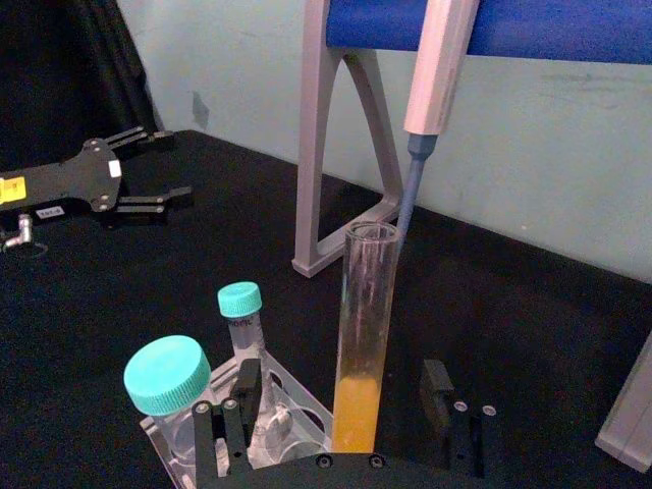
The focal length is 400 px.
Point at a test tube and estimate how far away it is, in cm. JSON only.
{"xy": [372, 241], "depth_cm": 12.8}
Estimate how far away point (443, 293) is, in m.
0.361
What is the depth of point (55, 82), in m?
0.794
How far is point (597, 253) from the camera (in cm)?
36.4
